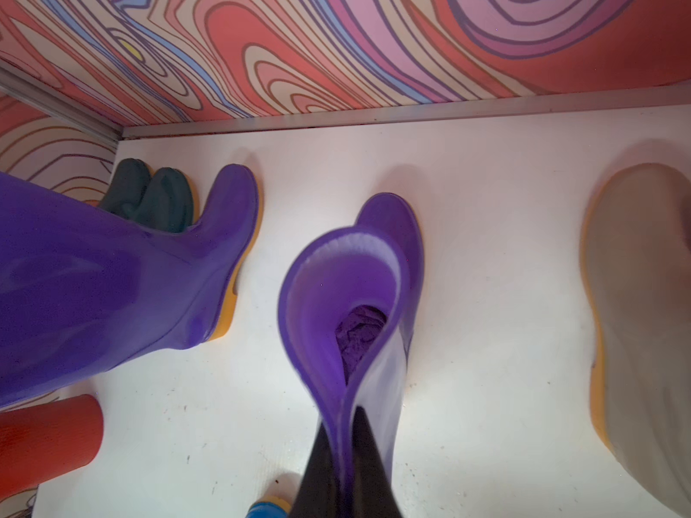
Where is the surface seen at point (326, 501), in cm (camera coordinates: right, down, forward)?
(-0.4, 4.6, 6.0)

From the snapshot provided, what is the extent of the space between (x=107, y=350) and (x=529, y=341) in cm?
41.8

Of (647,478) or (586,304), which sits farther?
(586,304)

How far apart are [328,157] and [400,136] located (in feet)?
0.337

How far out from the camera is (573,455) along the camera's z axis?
0.268m

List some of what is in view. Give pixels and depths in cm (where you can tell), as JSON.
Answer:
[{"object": "white table", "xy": [485, 225], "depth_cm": 32.4}, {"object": "purple boot", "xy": [351, 278]}]

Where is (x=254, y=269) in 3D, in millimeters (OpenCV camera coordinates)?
(-133, 14, 427)

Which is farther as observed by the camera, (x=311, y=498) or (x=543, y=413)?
(x=543, y=413)

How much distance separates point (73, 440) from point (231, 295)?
330mm

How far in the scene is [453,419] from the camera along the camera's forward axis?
0.307 m

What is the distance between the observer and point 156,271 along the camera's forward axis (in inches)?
12.24

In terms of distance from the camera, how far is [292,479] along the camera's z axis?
358 millimetres

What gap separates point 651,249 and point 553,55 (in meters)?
0.206

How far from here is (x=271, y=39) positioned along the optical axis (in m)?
0.344

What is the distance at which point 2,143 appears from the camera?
1.609ft

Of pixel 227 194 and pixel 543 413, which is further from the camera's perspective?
pixel 227 194

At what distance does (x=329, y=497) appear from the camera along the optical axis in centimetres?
6.0

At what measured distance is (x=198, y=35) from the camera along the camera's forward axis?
35.7 centimetres
